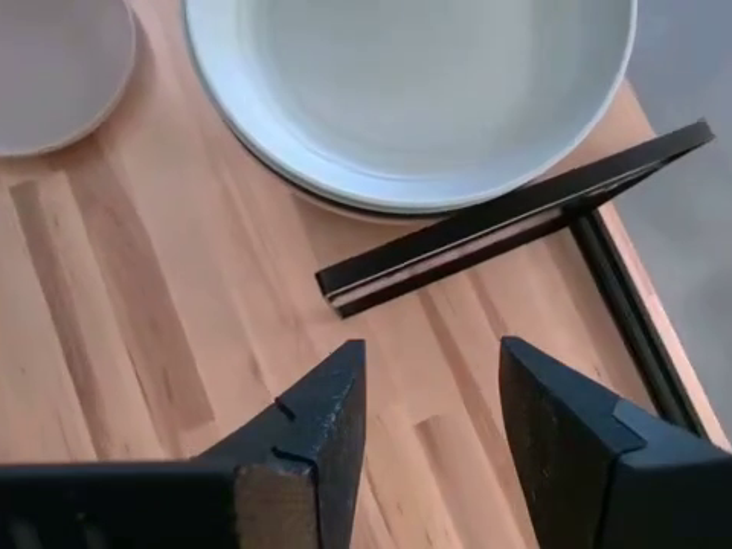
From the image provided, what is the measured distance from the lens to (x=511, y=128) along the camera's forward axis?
226 millimetres

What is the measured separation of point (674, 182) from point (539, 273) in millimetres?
1185

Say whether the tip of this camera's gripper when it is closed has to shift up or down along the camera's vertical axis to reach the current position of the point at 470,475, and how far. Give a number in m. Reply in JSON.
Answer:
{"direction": "down", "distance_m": 0.135}

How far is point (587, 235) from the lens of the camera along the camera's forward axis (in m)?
0.392

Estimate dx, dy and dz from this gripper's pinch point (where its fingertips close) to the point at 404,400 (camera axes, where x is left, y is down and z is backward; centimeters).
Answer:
(-1.5, 7.9, -27.3)

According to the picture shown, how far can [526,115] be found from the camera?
0.226 metres

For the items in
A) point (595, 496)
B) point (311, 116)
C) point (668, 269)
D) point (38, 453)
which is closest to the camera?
point (595, 496)

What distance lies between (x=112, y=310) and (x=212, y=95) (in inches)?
9.61

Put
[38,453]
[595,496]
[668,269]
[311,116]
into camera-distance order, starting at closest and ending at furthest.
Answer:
[595,496]
[311,116]
[38,453]
[668,269]

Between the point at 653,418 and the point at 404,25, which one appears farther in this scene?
the point at 404,25

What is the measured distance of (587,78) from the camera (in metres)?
0.217

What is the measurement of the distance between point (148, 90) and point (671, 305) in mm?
1318

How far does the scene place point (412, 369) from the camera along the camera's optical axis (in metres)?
0.385

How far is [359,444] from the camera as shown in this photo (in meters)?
0.092

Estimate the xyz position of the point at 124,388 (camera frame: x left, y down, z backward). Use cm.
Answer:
(18.1, 8.5, -37.8)

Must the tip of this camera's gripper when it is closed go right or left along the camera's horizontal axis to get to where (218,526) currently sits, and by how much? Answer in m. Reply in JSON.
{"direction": "left", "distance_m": 0.026}

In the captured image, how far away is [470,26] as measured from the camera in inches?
9.23

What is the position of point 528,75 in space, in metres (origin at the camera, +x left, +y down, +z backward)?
(-0.077, -0.094, -0.230)

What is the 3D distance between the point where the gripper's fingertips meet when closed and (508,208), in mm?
131

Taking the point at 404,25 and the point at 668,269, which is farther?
the point at 668,269

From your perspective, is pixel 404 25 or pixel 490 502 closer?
pixel 404 25

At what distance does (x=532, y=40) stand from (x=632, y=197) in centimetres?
125.5

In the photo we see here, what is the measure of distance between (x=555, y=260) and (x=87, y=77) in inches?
16.32

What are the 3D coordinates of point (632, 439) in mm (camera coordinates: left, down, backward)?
(-34, 21, -62)

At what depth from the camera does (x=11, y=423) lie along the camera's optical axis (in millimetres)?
371

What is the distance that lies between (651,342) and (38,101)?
1.735 feet

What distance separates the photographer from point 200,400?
37.8 centimetres
